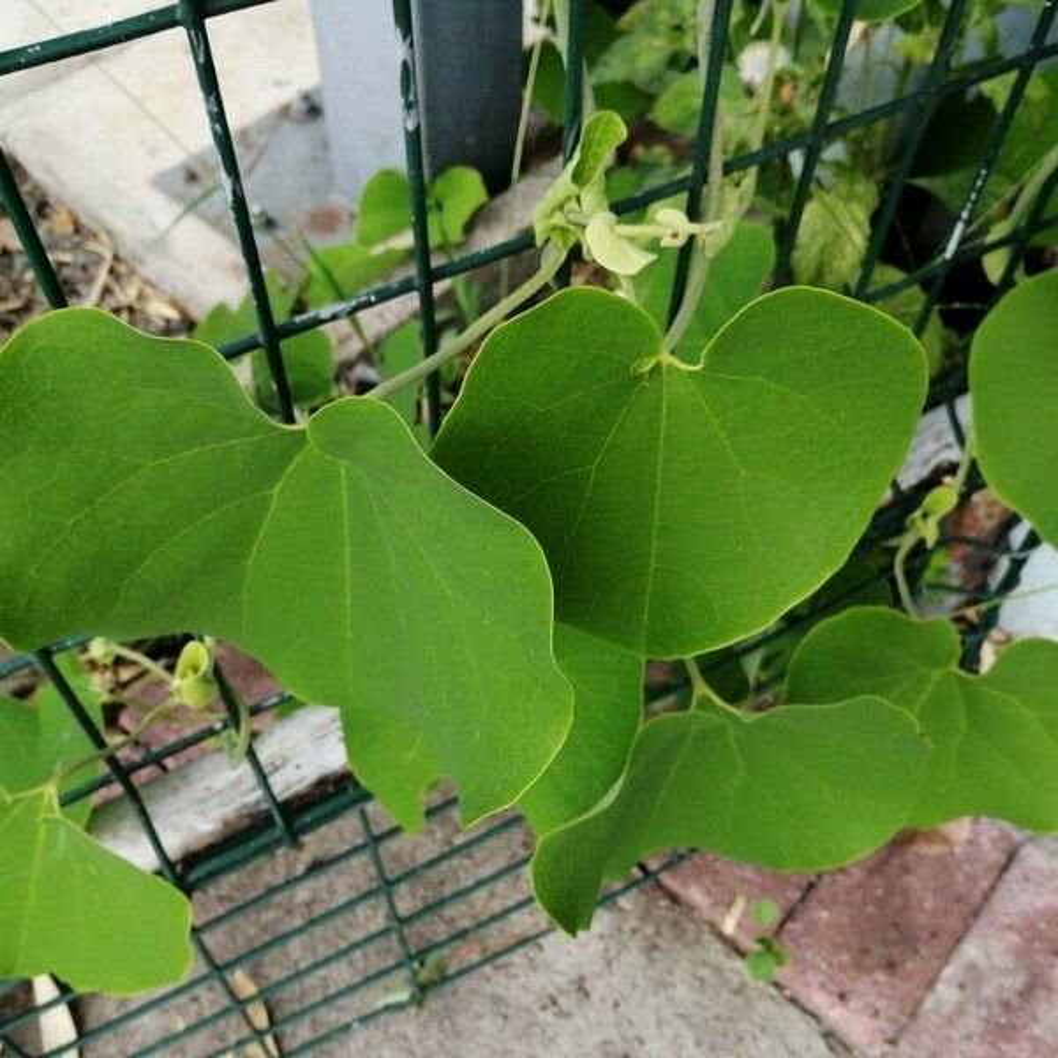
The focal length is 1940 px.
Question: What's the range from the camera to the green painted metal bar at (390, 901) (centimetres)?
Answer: 82.0 cm.

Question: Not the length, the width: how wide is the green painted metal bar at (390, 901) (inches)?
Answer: 0.2 in.

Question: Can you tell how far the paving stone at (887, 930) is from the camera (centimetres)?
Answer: 91.8 cm.

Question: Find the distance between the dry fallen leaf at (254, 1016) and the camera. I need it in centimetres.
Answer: 89.6 cm.

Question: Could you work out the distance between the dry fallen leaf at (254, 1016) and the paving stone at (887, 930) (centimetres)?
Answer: 29.9 cm.

